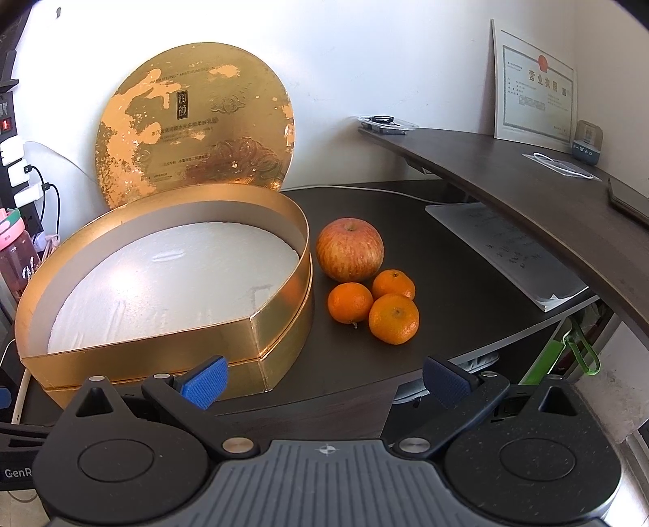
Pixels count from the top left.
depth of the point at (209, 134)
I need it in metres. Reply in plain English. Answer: Roughly 0.404 m.
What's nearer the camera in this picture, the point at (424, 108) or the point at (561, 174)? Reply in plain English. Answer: The point at (561, 174) is nearer the lens.
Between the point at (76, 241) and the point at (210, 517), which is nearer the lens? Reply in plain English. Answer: The point at (210, 517), I think.
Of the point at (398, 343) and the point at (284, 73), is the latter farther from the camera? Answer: yes
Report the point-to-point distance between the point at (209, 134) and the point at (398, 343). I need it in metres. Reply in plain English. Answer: I get 0.407 m.
